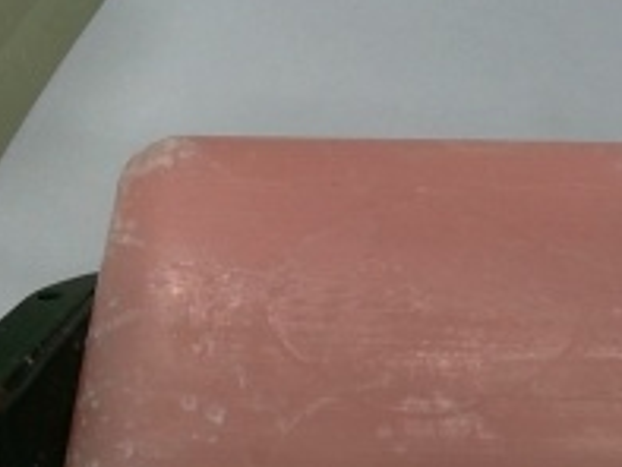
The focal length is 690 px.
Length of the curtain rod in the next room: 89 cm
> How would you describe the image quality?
Soft, slightly blurry and low-resolution
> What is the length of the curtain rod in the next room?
The curtain rod in the next room is 89 cm long.
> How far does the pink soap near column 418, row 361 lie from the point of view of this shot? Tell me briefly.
About 6.3 cm from the camera.
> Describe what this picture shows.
A close-up of a scuffed pink block-like object with rounded corners in front of a plain pale grey surface, with a dark part at the left edge and an olive-green area in the top left corner.
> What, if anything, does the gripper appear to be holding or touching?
The dark part at the left edge, likely a gripper finger, appears to be against or just behind the pink block-like object.
